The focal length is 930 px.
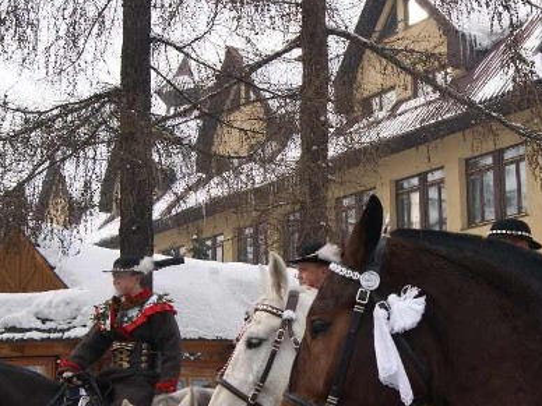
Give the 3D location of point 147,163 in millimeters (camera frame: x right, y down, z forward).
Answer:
(-1305, -408, 9944)

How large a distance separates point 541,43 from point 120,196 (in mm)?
10320

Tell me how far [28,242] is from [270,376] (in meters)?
6.06

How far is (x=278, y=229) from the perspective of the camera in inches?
423

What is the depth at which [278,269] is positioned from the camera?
5128 mm

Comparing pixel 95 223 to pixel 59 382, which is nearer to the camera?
pixel 59 382

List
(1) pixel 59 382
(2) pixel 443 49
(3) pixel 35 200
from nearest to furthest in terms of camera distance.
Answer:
(1) pixel 59 382
(3) pixel 35 200
(2) pixel 443 49

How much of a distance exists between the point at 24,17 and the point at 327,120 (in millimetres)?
3518

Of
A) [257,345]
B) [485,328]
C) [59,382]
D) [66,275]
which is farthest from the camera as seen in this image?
[66,275]

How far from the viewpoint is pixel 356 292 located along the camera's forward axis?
2.93m

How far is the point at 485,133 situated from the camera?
11.8 meters

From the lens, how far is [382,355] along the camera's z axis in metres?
2.80

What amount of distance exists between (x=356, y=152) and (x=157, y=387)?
466 cm

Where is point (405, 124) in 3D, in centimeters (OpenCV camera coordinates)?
(170, -98, 1182)

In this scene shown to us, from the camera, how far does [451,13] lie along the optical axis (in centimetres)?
1133

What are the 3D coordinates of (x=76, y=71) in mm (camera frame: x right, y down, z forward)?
(-2197, -1474, 10711)

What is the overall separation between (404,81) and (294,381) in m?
9.06

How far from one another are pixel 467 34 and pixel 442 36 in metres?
0.69

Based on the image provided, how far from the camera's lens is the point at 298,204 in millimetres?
10511

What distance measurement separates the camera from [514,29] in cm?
1115

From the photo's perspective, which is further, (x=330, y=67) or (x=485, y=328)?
(x=330, y=67)

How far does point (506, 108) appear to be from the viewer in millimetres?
11962

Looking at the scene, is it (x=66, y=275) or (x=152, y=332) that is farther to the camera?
(x=66, y=275)
